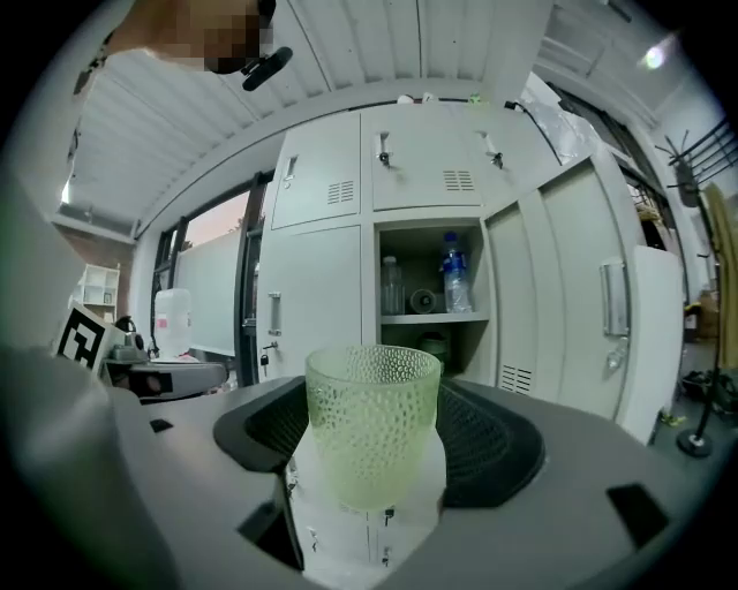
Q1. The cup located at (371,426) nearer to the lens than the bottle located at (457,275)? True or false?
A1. True

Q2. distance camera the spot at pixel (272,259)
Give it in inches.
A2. 16.5 inches

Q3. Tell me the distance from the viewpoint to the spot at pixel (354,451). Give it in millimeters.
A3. 66 millimeters

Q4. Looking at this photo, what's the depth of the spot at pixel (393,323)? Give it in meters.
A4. 0.400 meters

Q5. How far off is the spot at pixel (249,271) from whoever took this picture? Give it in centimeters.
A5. 129.2 centimeters

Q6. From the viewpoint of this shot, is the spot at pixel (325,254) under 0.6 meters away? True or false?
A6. True

